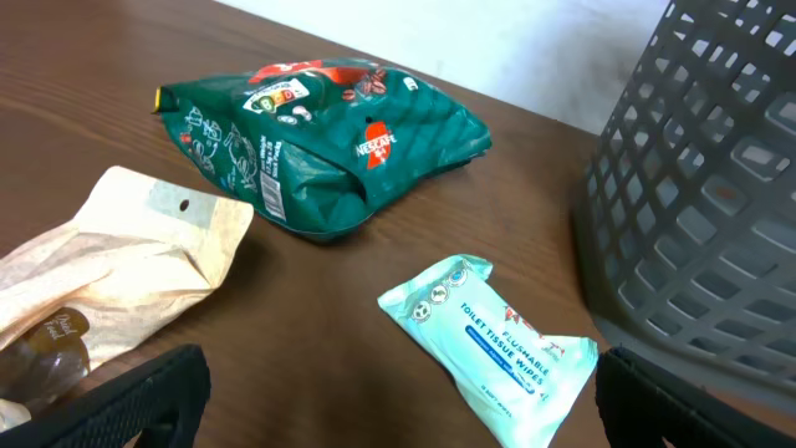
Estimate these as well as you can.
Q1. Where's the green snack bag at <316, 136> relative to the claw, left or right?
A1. left

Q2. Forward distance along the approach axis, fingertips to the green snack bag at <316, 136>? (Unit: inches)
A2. 8.0 inches

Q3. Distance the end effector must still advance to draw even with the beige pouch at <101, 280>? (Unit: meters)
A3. 0.087 meters

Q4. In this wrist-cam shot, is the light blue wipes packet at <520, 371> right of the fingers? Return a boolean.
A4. true

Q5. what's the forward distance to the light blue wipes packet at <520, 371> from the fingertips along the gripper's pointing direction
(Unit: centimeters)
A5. 9.2 centimeters

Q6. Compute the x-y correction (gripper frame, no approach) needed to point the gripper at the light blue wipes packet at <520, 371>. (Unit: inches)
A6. right by 2.6 inches, down by 3.8 inches

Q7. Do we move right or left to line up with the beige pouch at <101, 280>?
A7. left

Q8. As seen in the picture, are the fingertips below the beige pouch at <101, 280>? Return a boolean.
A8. true

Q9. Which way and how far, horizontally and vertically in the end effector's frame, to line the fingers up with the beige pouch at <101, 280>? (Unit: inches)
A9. left by 5.6 inches, down by 1.4 inches

